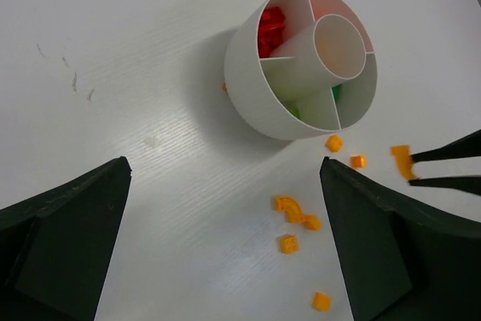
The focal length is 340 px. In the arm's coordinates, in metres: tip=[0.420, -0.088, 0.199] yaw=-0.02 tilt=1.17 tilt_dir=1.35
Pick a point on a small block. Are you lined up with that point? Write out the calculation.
Small block: pixel (321, 301)
Where the gripper would land if it went straight down: (149, 190)
Gap right in the picture ~ 0.198 m
Gap up in the picture ~ -0.119 m
Picture right, in the arm's axes = (cos(yaw), sin(yaw)) = (cos(-0.02), sin(-0.02)) = (1.000, -0.020)
Picture up, in the arm's axes = (-sin(yaw), cos(yaw)) = (0.020, 1.000)
Move = gap right * picture right + gap up * picture up = 0.198 * (1.000, -0.020) + (-0.119) * (0.020, 1.000) = (0.196, -0.123) m
Target = tip + move = (0.420, -0.088) + (0.196, -0.123) = (0.616, -0.211) m
Length of the move = sqrt(0.196**2 + (-0.123)**2) = 0.231 m
Lined up (within 0.02 m)? 0.231 >= 0.02, so no
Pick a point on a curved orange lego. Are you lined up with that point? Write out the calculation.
Curved orange lego: pixel (401, 152)
Where the gripper would land if it went straight down: (149, 190)
Gap right in the picture ~ 0.196 m
Gap up in the picture ~ 0.029 m
Picture right, in the arm's axes = (cos(yaw), sin(yaw)) = (cos(-0.02), sin(-0.02)) = (1.000, -0.020)
Picture up, in the arm's axes = (-sin(yaw), cos(yaw)) = (0.020, 1.000)
Move = gap right * picture right + gap up * picture up = 0.196 * (1.000, -0.020) + 0.029 * (0.020, 1.000) = (0.197, 0.025) m
Target = tip + move = (0.420, -0.088) + (0.197, 0.025) = (0.617, -0.063) m
Length of the move = sqrt(0.197**2 + 0.025**2) = 0.199 m
Lined up (within 0.02 m)? 0.199 >= 0.02, so no
